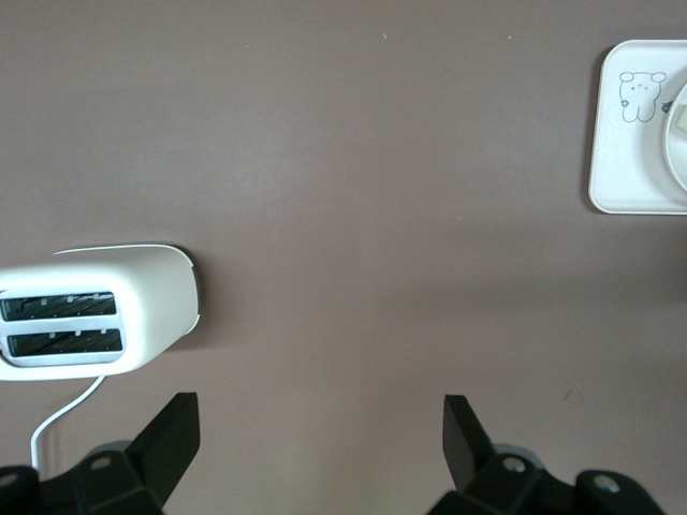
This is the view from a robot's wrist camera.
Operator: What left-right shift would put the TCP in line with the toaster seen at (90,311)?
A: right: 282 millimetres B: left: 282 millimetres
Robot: B
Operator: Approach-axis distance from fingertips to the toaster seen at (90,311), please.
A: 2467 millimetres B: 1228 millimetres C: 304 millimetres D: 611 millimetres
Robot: C
